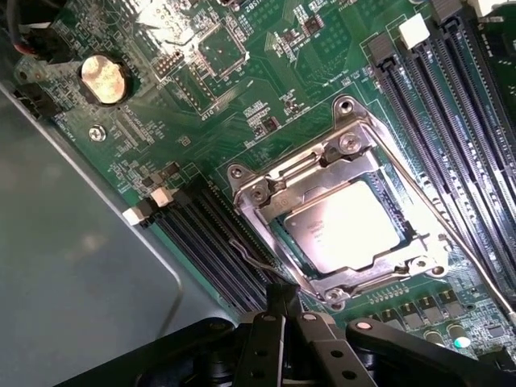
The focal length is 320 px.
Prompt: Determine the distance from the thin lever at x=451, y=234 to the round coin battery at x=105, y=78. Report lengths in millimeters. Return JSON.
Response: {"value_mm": 168}

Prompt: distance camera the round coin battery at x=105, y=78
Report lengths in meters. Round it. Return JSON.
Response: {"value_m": 0.13}

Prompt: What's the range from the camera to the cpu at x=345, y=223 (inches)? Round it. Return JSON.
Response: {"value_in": 6}

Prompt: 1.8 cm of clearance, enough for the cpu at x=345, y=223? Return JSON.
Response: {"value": false}

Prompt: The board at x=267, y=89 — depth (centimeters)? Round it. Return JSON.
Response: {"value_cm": 13}

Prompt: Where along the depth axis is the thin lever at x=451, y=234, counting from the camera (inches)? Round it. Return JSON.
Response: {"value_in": 6}

